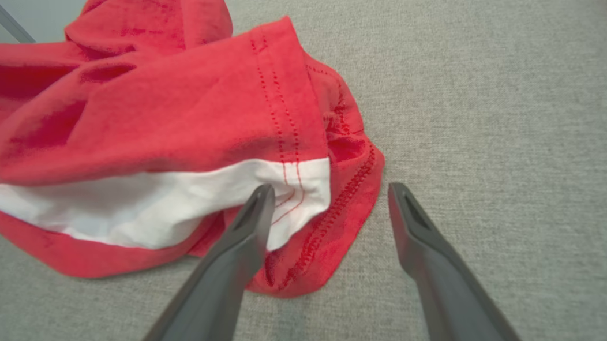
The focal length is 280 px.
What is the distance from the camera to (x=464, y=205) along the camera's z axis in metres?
0.116

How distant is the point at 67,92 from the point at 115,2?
71 mm

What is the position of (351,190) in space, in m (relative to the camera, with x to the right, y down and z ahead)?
(0.021, 0.008, 0.121)

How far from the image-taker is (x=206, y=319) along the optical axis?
0.202ft

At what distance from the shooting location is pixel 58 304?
15.1cm

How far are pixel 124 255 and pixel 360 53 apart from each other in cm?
17.8

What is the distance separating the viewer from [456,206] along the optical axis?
0.117 m

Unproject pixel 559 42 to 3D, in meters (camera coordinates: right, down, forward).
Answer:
(0.148, -0.074, 0.151)

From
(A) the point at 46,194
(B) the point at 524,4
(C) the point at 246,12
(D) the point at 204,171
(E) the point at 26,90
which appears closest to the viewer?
(D) the point at 204,171

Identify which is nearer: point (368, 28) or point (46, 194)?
point (46, 194)

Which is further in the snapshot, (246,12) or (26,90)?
(246,12)

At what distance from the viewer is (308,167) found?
10.3 cm

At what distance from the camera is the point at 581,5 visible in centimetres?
16.6

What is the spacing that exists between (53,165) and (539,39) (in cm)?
25.4

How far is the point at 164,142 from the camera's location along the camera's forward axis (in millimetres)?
108

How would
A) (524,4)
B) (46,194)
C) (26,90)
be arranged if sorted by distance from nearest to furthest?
(46,194) → (26,90) → (524,4)

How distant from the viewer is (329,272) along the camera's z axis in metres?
0.117

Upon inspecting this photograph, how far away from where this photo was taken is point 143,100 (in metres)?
0.114

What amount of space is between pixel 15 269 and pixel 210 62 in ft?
0.594

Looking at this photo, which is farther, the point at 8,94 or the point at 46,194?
the point at 8,94

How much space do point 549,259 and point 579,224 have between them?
0.065 ft

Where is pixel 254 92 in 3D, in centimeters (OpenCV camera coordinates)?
(-1.8, -2.9, 10.7)
